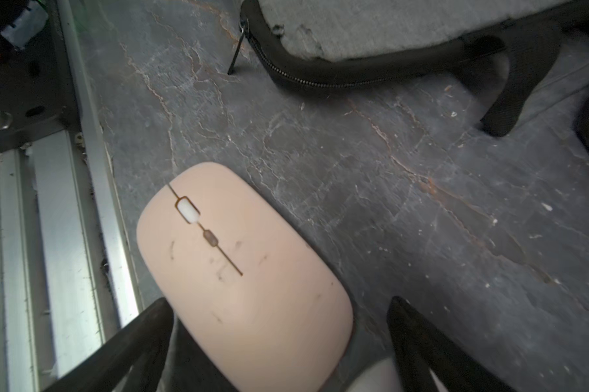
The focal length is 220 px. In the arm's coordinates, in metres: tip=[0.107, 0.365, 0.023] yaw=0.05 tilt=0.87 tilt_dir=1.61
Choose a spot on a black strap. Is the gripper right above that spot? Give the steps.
Black strap: at (531, 42)
Where the gripper would land: (283, 318)
Error right in the image ≈ 0.131 m
Error up in the image ≈ 0.125 m
Image right, in the arm's axes = (cos(yaw), sin(yaw)) = (cos(0.05), sin(0.05)) = (0.999, 0.050)
Image up, in the arm's axes = (-sin(yaw), cos(yaw)) = (-0.050, 0.999)
Move = error right · image right + error up · image up = 0.131 · (0.999, 0.050) + 0.125 · (-0.050, 0.999) = (0.125, 0.131) m
Goal = tip + move = (0.107, 0.365) + (0.125, 0.131) = (0.232, 0.496) m
Distance to move = √(0.125² + 0.131²) = 0.181 m
Lined up (within 0.02 m)? 0.181 ≥ 0.02, so no
